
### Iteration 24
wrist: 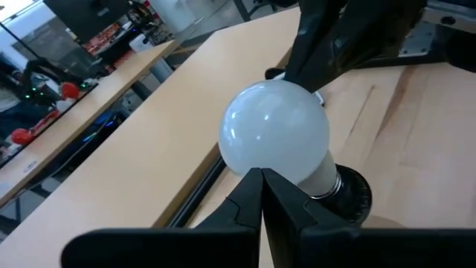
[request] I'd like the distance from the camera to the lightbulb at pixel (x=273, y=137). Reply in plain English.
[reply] Estimated at 11 cm.

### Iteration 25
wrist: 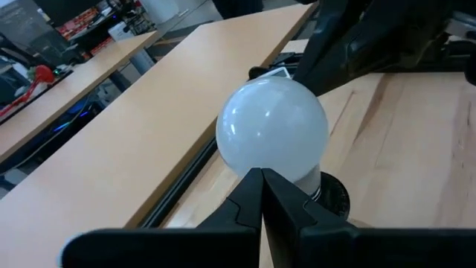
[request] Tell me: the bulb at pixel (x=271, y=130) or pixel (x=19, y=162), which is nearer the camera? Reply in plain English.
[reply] That's the bulb at pixel (x=271, y=130).
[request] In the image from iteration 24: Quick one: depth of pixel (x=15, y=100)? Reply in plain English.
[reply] I'd say 221 cm.

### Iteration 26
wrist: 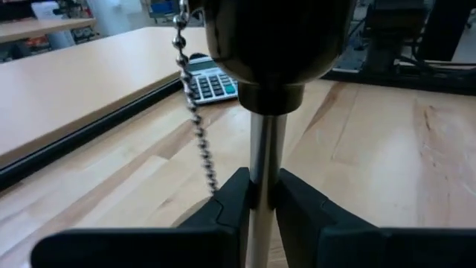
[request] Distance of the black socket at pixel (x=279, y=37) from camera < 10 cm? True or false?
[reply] true
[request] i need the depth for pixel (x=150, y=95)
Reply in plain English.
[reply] Roughly 46 cm.
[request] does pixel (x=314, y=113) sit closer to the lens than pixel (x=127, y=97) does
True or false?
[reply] true
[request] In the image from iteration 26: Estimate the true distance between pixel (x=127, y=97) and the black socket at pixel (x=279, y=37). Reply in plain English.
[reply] About 51 cm, straight-line.
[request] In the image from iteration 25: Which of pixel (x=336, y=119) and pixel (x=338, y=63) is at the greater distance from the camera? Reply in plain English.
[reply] Pixel (x=336, y=119) lies farther out.
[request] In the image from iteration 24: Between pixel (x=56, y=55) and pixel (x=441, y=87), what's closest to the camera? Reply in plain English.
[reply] Pretty sure it's pixel (x=441, y=87).
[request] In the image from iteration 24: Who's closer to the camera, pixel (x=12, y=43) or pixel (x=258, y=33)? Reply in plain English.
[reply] Looks like pixel (x=258, y=33).
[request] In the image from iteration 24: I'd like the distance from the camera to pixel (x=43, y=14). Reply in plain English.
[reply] Around 314 cm.
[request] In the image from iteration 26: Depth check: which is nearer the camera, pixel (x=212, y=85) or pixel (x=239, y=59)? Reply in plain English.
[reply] Pixel (x=239, y=59).
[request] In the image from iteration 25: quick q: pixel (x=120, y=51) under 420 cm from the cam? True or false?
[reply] true
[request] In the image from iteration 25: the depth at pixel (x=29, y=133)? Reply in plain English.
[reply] Close to 128 cm.
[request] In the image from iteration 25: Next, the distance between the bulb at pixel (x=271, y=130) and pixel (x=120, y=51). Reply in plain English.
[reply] About 197 cm, straight-line.
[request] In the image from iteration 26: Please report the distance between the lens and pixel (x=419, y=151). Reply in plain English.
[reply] That's 29 cm.
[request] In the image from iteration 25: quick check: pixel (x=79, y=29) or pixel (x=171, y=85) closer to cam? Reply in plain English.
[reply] Pixel (x=171, y=85), it seems.
